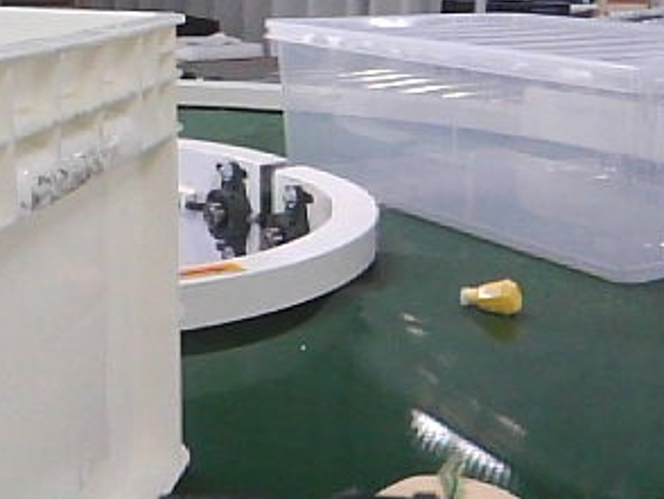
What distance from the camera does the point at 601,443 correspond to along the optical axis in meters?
0.606

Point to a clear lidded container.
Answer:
(590, 147)

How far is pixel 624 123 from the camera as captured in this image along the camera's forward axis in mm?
861

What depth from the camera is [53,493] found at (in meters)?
0.416

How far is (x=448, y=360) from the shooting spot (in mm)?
719

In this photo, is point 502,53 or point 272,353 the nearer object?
point 272,353

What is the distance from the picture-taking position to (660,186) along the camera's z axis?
882mm

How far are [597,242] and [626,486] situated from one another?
0.382 metres

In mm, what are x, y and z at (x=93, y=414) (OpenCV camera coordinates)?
(-96, 67, 447)

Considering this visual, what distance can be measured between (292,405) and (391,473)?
9.8cm

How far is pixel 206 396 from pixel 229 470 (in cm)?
9.6

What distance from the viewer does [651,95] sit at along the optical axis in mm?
846

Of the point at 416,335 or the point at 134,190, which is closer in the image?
the point at 134,190

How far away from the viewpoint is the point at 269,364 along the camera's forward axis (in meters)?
0.700

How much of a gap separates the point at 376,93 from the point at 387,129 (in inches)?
1.50

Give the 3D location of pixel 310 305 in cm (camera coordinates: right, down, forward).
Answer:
(-1.6, 4.2, 82.3)

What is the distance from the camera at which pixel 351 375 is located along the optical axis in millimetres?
689

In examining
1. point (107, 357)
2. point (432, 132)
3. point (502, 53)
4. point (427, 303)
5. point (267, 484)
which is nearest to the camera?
point (107, 357)
